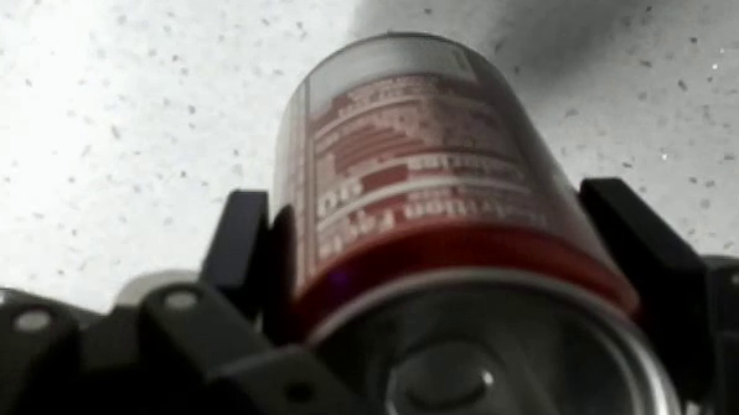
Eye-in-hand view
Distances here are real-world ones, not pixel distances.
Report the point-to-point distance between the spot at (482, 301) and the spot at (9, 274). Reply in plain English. That's roughly 212 mm.
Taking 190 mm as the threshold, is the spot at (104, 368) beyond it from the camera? no
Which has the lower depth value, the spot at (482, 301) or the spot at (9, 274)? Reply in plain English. Pretty sure it's the spot at (482, 301).
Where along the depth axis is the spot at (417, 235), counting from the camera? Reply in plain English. Looks like 121 mm.
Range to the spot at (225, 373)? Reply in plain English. I'd say 102 mm.
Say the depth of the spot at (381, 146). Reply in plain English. The depth is 141 mm.
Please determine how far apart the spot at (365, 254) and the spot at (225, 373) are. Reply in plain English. Roughly 28 mm in a straight line.
